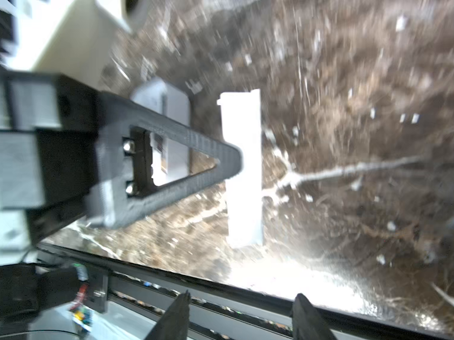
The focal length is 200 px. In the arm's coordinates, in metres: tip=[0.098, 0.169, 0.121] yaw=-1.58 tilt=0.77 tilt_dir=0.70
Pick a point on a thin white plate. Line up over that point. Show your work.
Thin white plate: pixel (247, 167)
Going straight down, the gripper lands at: (306, 251)
Error right in the picture ≈ -0.015 m
Error up in the picture ≈ 0.065 m
Picture right, in the arm's axes = (cos(yaw), sin(yaw)) = (cos(-1.58), sin(-1.58)) = (-0.009, -1.000)
Picture up, in the arm's axes = (-sin(yaw), cos(yaw)) = (1.000, -0.009)
Move = error right × picture right + error up × picture up = -0.015 × (-0.009, -1.000) + 0.065 × (1.000, -0.009) = (0.065, 0.014) m
New position = tip + move = (0.098, 0.169) + (0.065, 0.014) = (0.163, 0.183) m
Distance to move = √(0.065² + 0.014²) = 0.066 m
Lined up before moving (within 0.02 m)? 0.066 ≥ 0.02, so no
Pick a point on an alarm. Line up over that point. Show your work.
Alarm: pixel (172, 102)
Going straight down, the gripper lands at: (306, 251)
Error right in the picture ≈ -0.159 m
Error up in the picture ≈ 0.167 m
Picture right, in the arm's axes = (cos(yaw), sin(yaw)) = (cos(-1.58), sin(-1.58)) = (-0.009, -1.000)
Picture up, in the arm's axes = (-sin(yaw), cos(yaw)) = (1.000, -0.009)
Move = error right × picture right + error up × picture up = -0.159 × (-0.009, -1.000) + 0.167 × (1.000, -0.009) = (0.168, 0.157) m
New position = tip + move = (0.098, 0.169) + (0.168, 0.157) = (0.266, 0.326) m
Distance to move = √(0.168² + 0.157²) = 0.230 m
Lined up before moving (within 0.02 m)? 0.230 ≥ 0.02, so no
